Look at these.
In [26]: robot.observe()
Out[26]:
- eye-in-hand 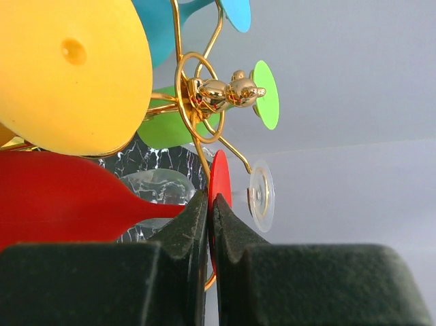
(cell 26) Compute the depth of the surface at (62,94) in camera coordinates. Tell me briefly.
Maybe 8.9 cm.
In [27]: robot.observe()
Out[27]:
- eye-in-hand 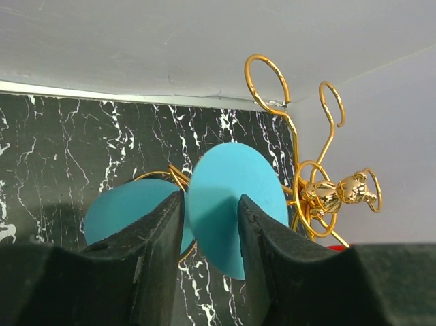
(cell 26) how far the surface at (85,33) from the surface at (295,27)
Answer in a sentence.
It comes to 32.7 cm.
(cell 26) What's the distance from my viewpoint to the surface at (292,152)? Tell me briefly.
Roughly 75.8 cm from the viewpoint.
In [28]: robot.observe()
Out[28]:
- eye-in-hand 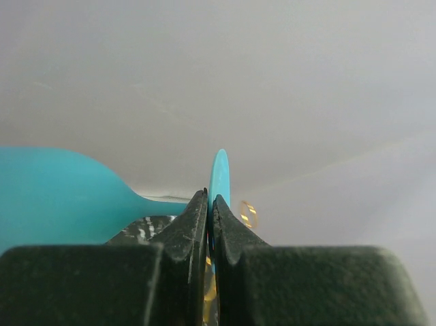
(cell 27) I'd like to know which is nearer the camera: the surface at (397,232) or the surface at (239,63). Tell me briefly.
Going with the surface at (239,63).
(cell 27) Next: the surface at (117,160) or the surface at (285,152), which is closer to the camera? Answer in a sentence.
The surface at (117,160) is nearer the lens.
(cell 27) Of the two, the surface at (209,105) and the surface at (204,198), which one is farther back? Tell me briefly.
The surface at (209,105), I'd say.
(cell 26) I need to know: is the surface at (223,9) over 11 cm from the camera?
Yes.
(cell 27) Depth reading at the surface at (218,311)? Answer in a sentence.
Its depth is about 48.7 cm.
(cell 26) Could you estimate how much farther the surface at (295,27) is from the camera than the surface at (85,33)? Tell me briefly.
25.4 cm behind.
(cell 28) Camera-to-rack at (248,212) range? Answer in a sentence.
That's 97.1 cm.
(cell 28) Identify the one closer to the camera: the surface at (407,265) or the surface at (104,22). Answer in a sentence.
Pretty sure it's the surface at (104,22).
